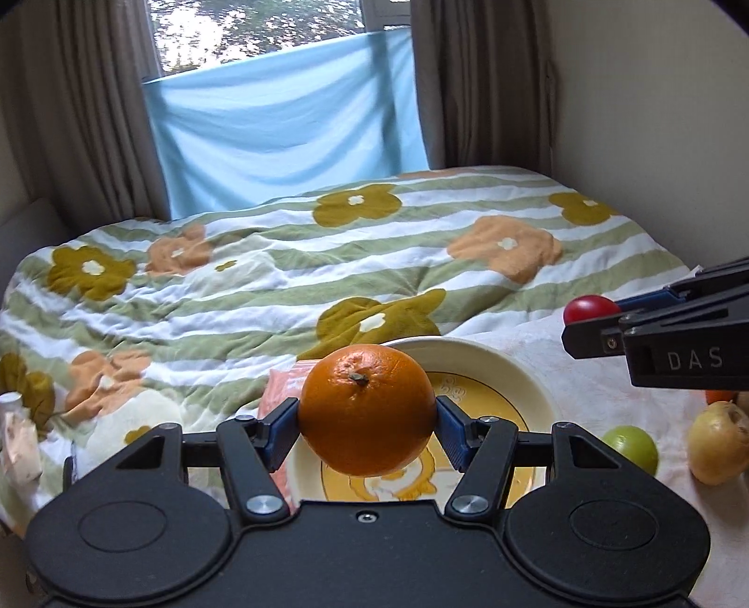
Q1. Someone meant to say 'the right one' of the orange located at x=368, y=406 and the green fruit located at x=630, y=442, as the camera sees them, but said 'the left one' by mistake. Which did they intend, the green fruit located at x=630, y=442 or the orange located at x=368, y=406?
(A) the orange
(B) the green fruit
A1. (B) the green fruit

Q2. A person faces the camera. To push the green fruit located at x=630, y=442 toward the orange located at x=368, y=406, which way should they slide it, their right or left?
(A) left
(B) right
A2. (B) right

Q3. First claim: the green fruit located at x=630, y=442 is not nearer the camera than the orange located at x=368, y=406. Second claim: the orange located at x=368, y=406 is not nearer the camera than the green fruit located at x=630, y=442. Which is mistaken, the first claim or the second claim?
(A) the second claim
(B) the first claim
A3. (A) the second claim

